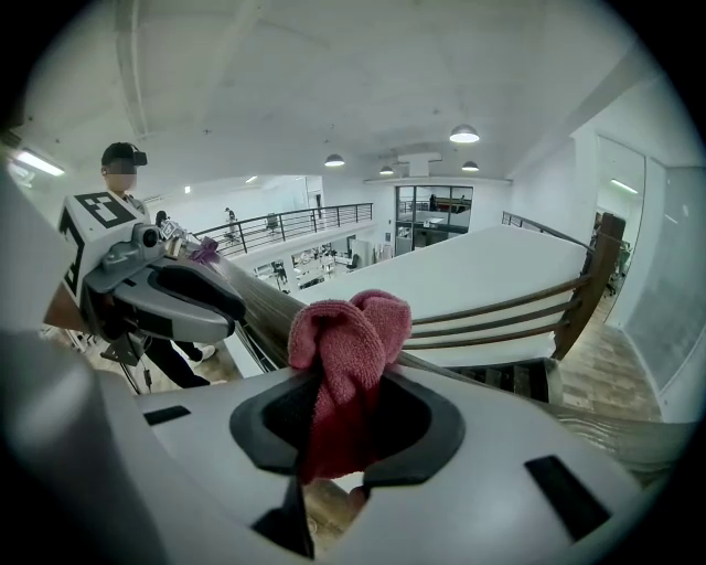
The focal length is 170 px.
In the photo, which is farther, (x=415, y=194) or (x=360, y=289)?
(x=415, y=194)

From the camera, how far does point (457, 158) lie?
463.6 centimetres

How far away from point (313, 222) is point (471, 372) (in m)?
6.152

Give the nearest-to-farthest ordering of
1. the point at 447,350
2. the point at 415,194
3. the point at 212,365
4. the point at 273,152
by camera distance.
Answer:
1. the point at 212,365
2. the point at 447,350
3. the point at 273,152
4. the point at 415,194

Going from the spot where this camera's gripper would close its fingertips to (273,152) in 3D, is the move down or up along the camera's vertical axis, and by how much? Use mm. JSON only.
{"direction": "up", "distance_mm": 3413}

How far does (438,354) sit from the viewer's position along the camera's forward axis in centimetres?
182.1

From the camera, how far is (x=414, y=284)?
1.805 m

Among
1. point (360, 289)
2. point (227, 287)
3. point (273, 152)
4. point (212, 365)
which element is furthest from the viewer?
point (273, 152)

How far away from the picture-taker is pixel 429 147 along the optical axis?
4878mm

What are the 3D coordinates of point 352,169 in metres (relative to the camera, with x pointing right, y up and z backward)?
(0.101, 4.455, -6.175)

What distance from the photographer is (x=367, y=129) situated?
4.194m

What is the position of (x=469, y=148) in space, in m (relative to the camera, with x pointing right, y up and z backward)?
(4.017, 4.361, -4.071)

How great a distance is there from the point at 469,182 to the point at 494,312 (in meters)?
6.558

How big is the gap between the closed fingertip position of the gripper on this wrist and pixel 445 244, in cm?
165.6

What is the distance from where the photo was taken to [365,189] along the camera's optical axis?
7692mm

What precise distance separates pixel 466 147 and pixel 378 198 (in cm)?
467.3

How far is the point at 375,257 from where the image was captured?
936.1cm

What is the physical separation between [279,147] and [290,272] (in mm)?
3865

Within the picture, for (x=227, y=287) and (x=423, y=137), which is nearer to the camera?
(x=227, y=287)

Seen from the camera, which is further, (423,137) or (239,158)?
(423,137)

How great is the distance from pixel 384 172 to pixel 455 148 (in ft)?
9.054

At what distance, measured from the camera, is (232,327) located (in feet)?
0.396

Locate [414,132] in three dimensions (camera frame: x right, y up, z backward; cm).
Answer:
(207.0, 467.5, -420.2)

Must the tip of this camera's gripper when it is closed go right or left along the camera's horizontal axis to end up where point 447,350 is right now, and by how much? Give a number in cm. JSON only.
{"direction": "right", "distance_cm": 115.3}

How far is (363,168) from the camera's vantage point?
6603 millimetres

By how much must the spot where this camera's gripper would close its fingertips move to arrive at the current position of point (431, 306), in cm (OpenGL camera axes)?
(91.3, -26.1, -162.6)

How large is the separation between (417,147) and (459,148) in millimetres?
1557
